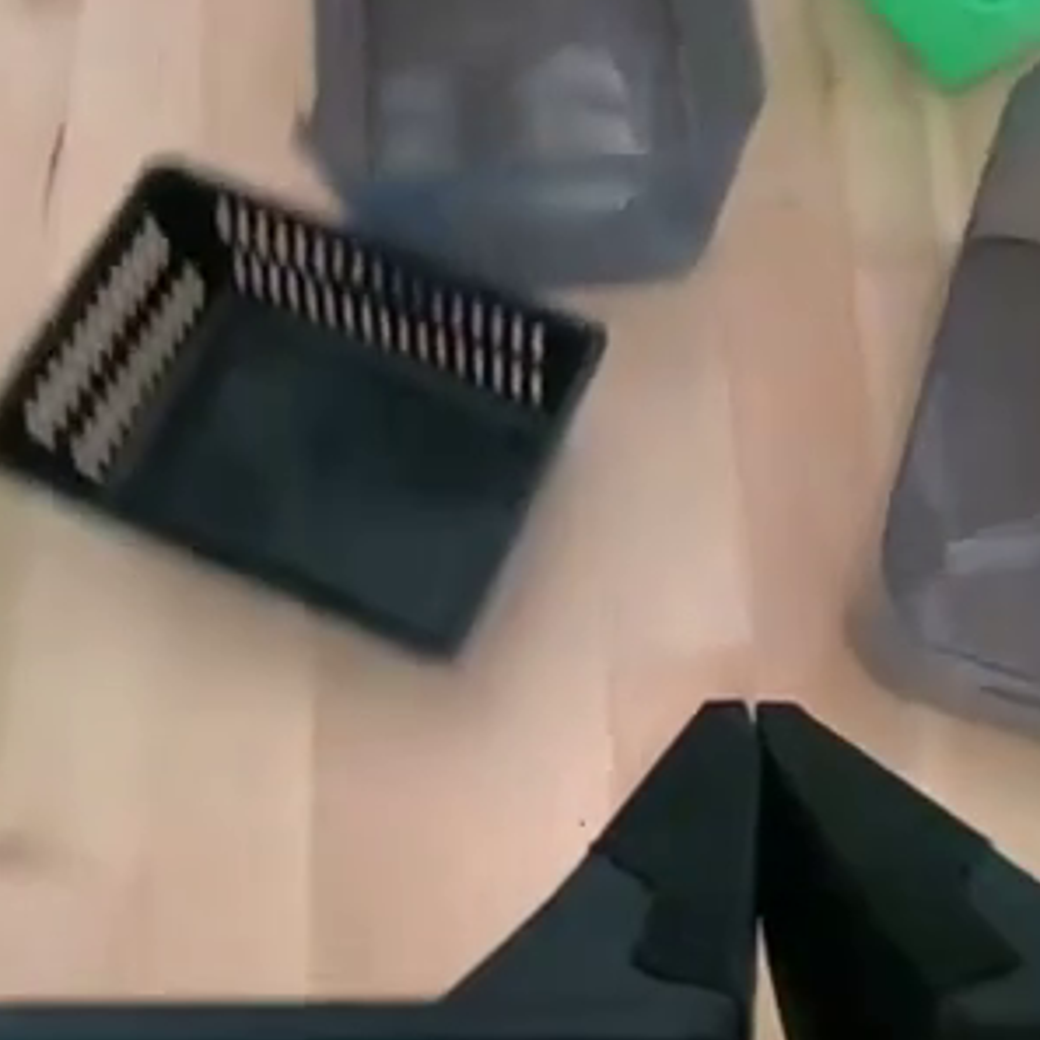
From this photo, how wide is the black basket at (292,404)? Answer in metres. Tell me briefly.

The real width of the black basket at (292,404) is roughly 0.152 m.

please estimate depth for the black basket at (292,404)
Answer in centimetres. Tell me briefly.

The black basket at (292,404) is at a depth of 38.4 cm.

